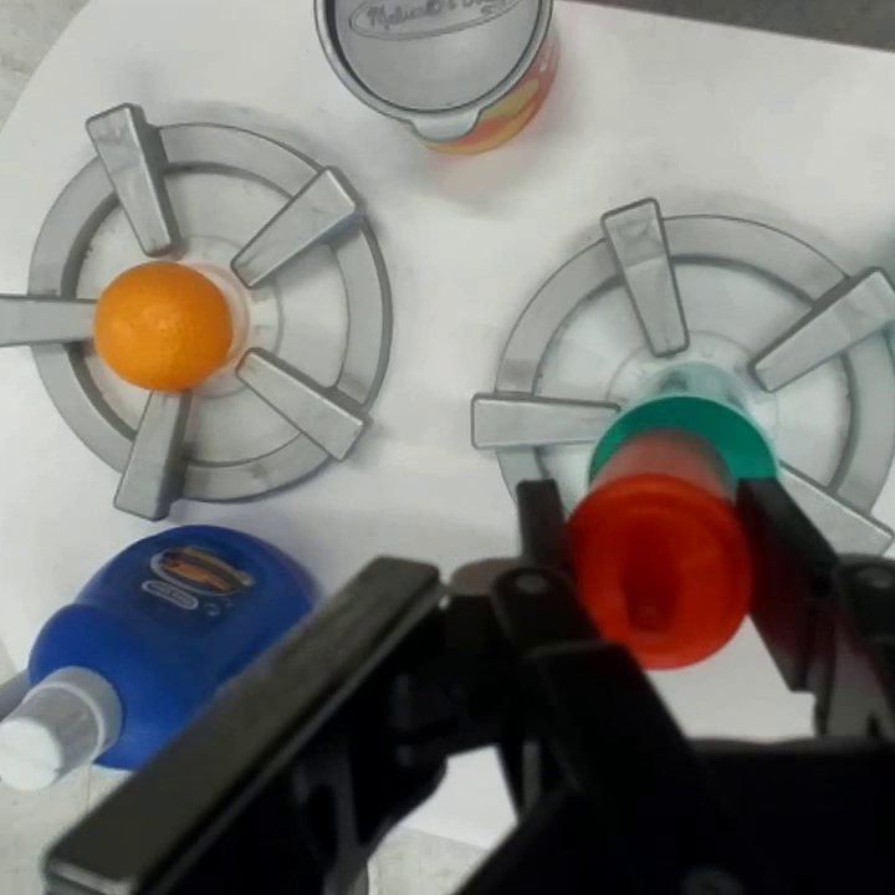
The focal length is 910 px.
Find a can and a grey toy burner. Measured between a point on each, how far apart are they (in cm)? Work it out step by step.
Can: pixel (444, 64), depth: about 26.5 cm
Grey toy burner: pixel (240, 209), depth: about 32.0 cm
Gap in the image plane: about 8.0 cm
Depth gap = 32.0 - 26.5 = 5.5 cm
Straight-line distance = sqrt(gap in the image plane^2 + depth gap^2) = sqrt(8.0^2 + 5.5^2) = 9.7 cm
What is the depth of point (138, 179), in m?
0.305
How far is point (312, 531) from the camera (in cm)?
33.9
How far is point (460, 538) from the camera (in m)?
0.333
